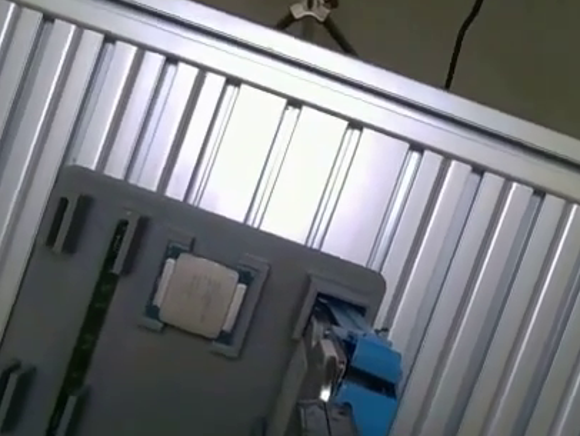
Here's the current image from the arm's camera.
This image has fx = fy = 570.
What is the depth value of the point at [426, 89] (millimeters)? The depth is 343 mm.
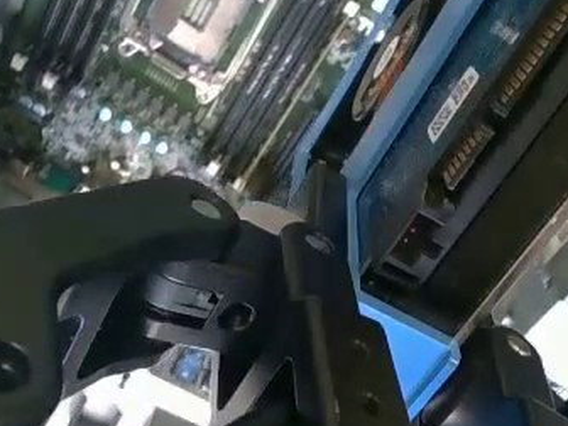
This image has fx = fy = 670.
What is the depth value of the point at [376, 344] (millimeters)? The depth is 91 mm.
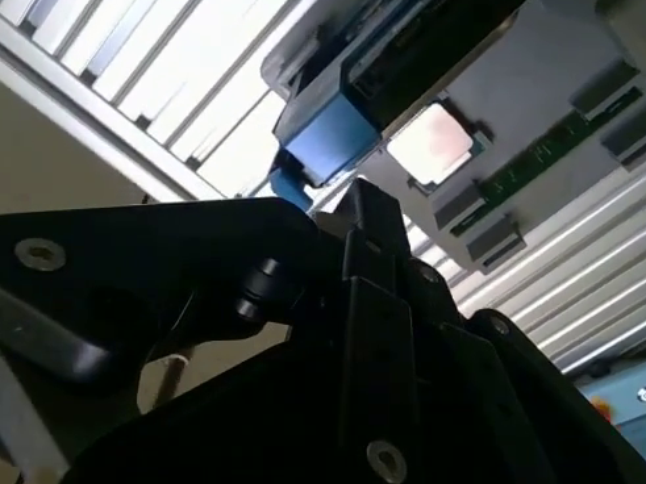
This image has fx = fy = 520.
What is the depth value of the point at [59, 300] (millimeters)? The depth is 71 mm.
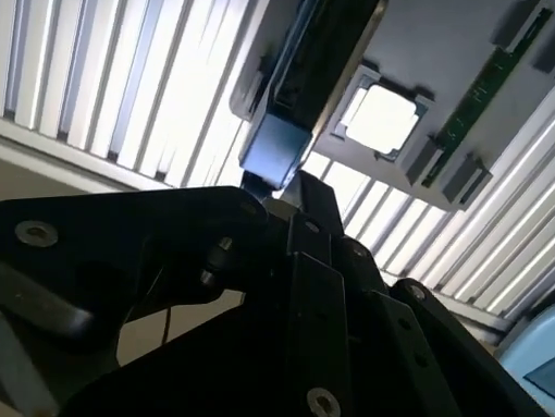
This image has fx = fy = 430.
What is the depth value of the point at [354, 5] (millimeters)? The depth is 149 mm.
